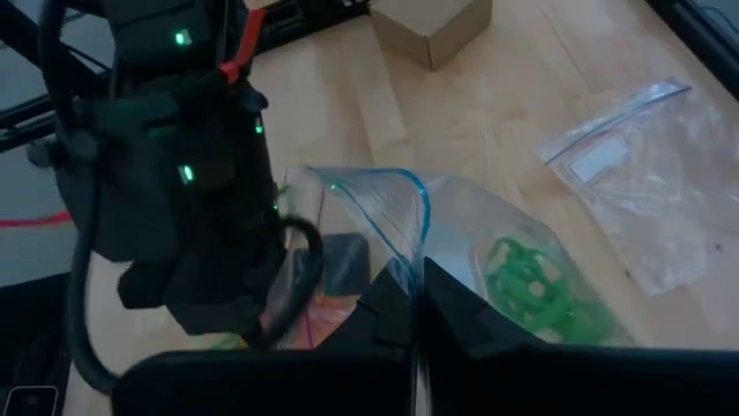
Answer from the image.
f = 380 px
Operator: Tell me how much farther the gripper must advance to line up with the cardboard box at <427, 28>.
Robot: The forward offset of the cardboard box at <427, 28> from the gripper's fingertips along the gripper's axis is 36.0 cm.
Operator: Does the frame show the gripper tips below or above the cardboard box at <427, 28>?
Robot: The gripper tips appear below the cardboard box at <427, 28> in the frame.
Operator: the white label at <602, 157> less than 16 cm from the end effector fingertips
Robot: no
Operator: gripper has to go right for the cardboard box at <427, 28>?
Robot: yes
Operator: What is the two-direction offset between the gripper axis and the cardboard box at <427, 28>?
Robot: Aligning the claw with the cardboard box at <427, 28> in the gripper's frame takes 5.0 cm to the right and 9.9 cm up.
